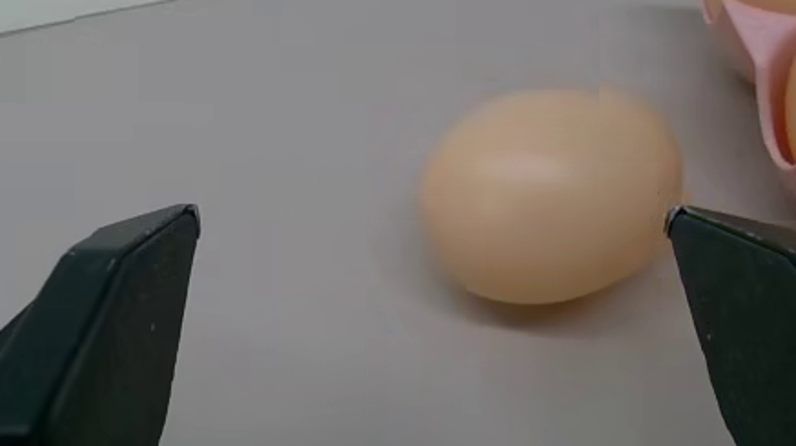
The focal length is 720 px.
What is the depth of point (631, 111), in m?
0.118
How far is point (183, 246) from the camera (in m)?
0.095
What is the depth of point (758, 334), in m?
0.080
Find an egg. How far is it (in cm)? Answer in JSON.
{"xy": [547, 197], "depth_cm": 11.1}
